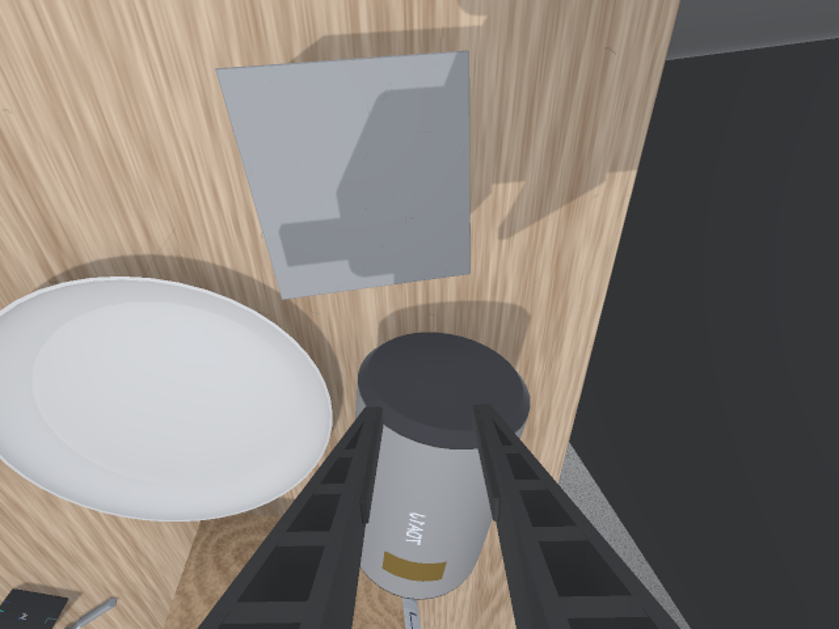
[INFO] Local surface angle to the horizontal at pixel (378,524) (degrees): 45
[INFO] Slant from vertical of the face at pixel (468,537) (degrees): 70
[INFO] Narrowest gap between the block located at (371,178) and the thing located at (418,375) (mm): 47
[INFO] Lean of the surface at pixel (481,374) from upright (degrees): 0
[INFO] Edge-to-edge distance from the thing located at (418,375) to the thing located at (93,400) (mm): 15
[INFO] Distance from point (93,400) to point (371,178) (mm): 178
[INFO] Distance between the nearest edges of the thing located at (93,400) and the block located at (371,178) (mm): 33
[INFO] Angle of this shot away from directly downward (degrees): 31
